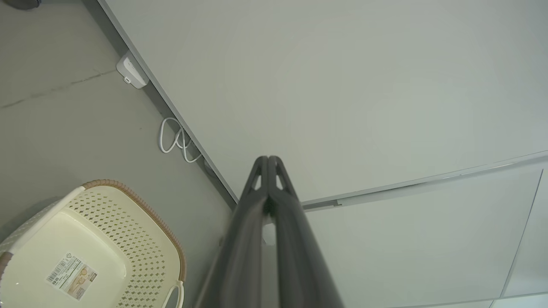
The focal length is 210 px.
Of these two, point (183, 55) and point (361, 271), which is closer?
point (183, 55)

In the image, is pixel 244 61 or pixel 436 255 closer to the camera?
pixel 244 61

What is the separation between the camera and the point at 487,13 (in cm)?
48.2

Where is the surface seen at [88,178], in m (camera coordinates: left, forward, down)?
(0.430, 0.467, 0.073)

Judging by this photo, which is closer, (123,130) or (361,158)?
(123,130)

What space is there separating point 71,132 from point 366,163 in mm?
866

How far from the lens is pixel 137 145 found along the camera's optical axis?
0.613m

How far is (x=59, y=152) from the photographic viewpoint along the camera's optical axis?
0.424 m

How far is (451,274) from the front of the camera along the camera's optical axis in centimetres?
111.9

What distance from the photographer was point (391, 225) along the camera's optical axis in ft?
3.090

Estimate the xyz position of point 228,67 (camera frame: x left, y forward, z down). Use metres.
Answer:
(0.136, 0.613, -0.234)

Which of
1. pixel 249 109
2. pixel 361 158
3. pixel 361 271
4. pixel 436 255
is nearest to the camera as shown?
pixel 249 109

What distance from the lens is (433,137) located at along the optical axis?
686 millimetres

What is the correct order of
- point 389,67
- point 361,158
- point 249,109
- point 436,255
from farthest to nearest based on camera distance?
point 436,255
point 361,158
point 249,109
point 389,67

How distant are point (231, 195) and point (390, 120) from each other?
0.686 metres

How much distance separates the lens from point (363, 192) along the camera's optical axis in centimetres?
85.5

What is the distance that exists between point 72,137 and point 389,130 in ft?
2.851

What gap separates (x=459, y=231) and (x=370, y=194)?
475mm

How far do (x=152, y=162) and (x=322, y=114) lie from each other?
557mm

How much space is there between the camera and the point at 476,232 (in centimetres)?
91.0

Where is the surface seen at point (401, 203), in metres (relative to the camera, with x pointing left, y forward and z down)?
(-0.525, 0.860, 0.235)

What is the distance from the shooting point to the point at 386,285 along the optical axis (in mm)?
1254

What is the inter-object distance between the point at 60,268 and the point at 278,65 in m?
0.662
